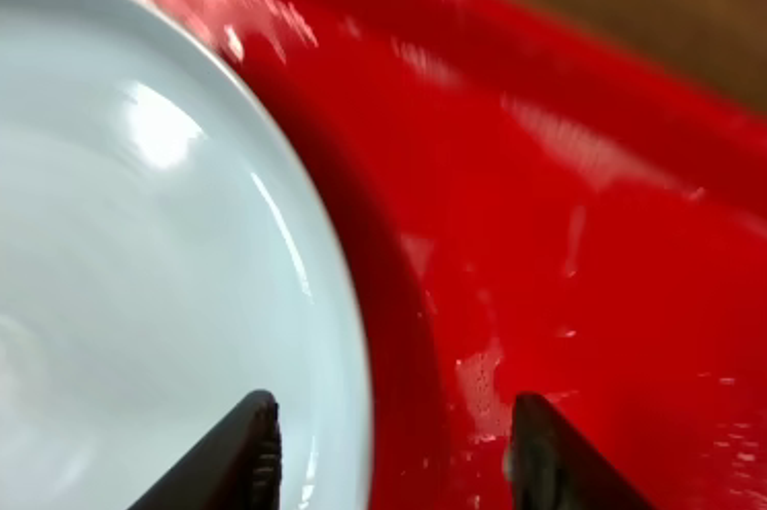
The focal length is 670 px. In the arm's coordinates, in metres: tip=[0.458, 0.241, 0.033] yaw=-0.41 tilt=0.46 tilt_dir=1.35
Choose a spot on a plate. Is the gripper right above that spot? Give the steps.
Plate: pixel (46, 266)
Where the gripper would land: (412, 360)
Gap right in the picture ≈ -0.078 m
Gap up in the picture ≈ 0.017 m
Picture right, in the arm's axes = (cos(yaw), sin(yaw)) = (cos(-0.41), sin(-0.41)) = (0.917, -0.399)
Picture up, in the arm's axes = (-sin(yaw), cos(yaw)) = (0.399, 0.917)
Move = gap right × picture right + gap up × picture up = -0.078 × (0.917, -0.399) + 0.017 × (0.399, 0.917) = (-0.065, 0.047) m
New position = tip + move = (0.458, 0.241) + (-0.065, 0.047) = (0.393, 0.288) m
Distance to move = √((-0.065)² + 0.047²) = 0.080 m
Lined up (within 0.02 m)? 0.080 ≥ 0.02, so no
